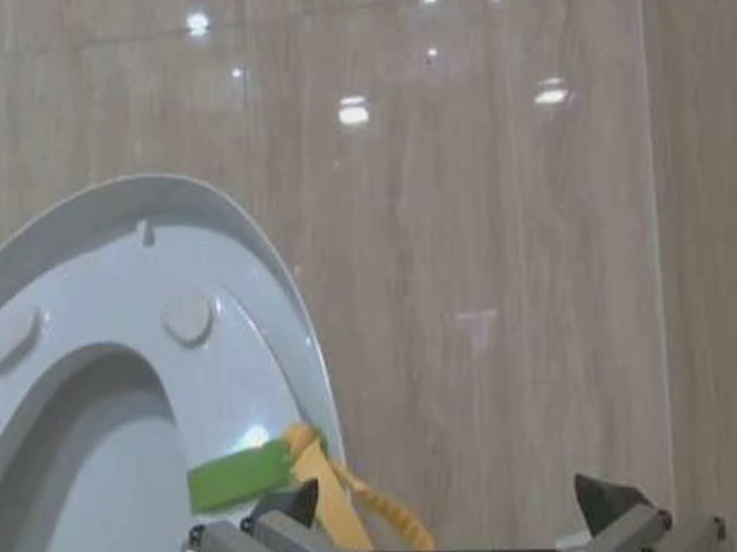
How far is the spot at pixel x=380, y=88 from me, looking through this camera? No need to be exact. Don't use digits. Sixty-six centimetres
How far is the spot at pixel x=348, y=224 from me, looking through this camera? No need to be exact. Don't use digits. Sixty-five centimetres
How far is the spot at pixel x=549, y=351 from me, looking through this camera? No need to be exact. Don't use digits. Sixty centimetres
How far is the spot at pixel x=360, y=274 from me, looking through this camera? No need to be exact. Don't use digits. Sixty-five centimetres
